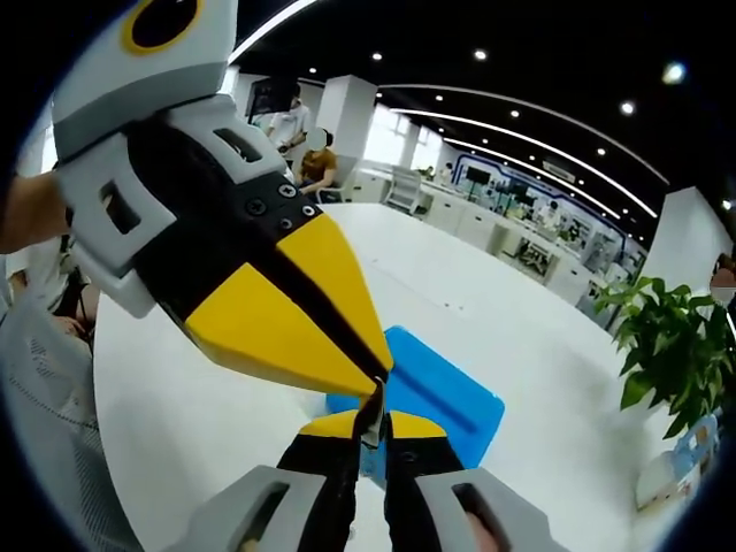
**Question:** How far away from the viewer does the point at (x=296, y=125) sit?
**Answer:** 2.03 meters.

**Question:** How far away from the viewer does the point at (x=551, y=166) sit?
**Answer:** 3.39 meters.

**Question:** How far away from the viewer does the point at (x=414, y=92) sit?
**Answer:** 3.37 meters.

